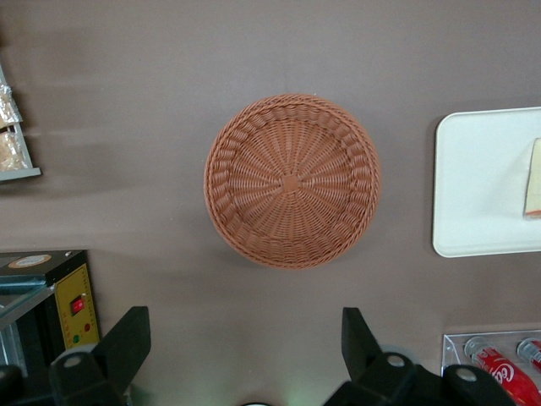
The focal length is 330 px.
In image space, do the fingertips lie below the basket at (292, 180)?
Yes.
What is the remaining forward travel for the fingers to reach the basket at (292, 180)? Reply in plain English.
Projected onto the approach axis, the distance from the fingertips to the basket at (292, 180) comes to 438 millimeters.
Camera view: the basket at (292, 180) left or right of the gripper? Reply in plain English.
In the photo, the basket at (292, 180) is found to the right of the gripper.
